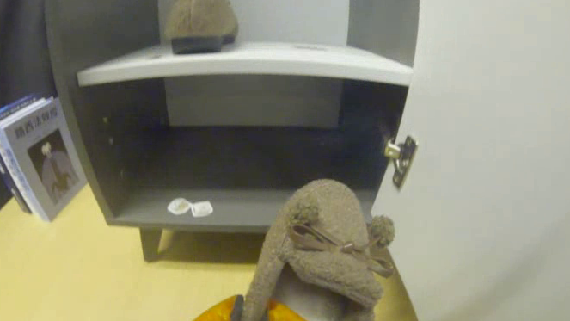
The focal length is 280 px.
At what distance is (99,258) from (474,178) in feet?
1.685

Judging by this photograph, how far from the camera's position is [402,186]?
0.269 meters

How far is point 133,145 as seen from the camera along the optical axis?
36.9cm

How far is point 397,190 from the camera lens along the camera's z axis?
0.279m

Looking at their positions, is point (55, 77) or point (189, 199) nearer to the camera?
point (55, 77)

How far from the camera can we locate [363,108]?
0.452 metres

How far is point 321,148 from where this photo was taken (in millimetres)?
497

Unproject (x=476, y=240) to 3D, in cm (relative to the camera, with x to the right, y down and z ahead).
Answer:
(13.7, 5.8, 15.7)

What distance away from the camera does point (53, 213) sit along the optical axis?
437 millimetres

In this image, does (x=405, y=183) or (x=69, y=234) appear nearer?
(x=405, y=183)

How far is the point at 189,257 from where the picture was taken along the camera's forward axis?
0.399 metres

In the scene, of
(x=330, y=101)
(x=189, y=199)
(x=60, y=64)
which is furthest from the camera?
(x=330, y=101)

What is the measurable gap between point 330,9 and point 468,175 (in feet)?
1.384

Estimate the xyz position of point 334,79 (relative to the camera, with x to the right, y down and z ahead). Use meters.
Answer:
(0.101, -0.185, 0.535)

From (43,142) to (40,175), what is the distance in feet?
0.258

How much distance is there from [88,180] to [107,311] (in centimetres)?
22.1

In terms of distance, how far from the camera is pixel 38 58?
1.800ft
